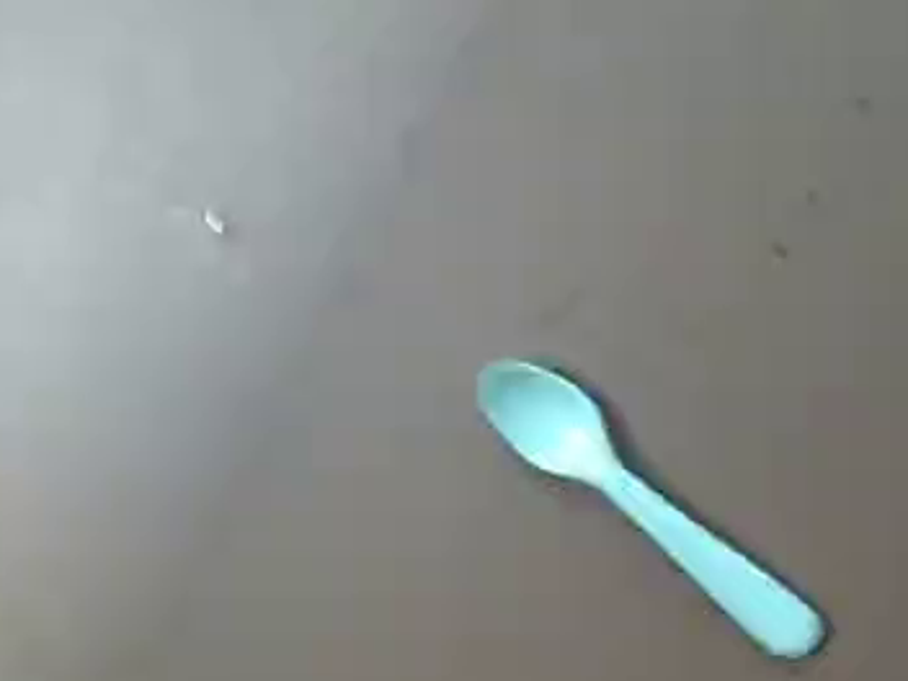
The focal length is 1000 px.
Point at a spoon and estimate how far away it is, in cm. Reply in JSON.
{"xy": [537, 414], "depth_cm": 38.7}
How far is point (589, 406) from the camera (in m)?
0.382
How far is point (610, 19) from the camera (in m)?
0.355
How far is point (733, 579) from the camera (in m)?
0.383
